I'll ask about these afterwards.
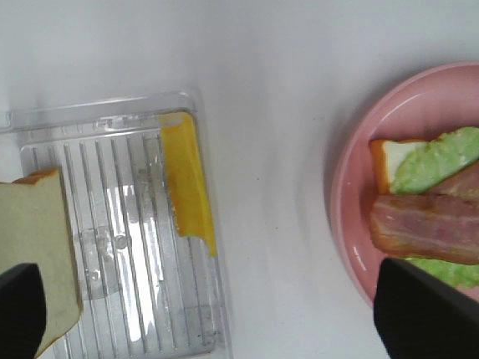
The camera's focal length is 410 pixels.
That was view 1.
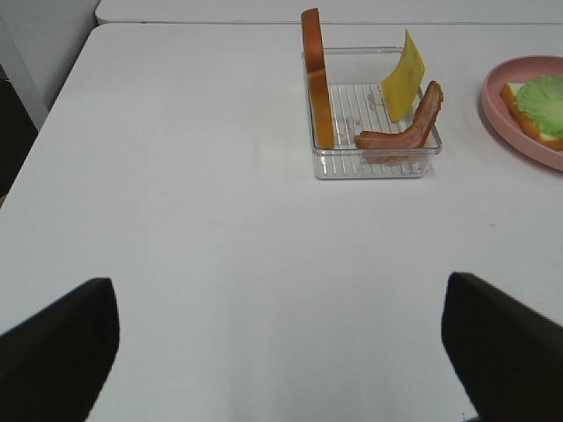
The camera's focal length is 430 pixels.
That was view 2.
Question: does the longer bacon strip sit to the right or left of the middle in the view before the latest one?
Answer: right

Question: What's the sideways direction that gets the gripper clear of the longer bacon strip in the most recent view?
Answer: left

